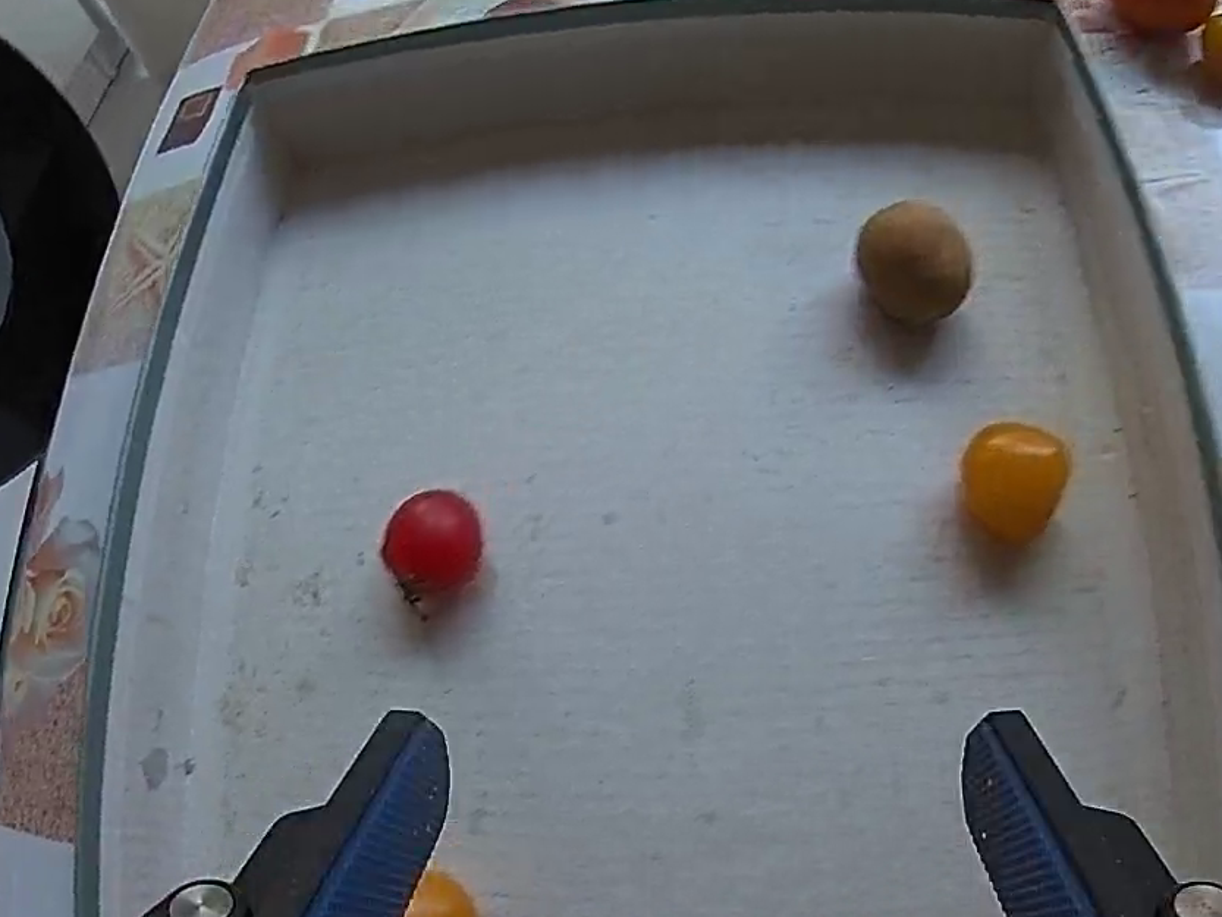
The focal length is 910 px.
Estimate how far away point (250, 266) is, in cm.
20.5
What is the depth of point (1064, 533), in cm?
17.0
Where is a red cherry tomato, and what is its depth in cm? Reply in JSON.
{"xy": [430, 547], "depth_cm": 16.2}
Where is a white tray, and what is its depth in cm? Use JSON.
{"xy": [544, 269], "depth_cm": 20.2}
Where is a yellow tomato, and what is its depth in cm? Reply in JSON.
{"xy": [1017, 468], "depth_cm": 15.8}
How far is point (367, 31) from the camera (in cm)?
24.7
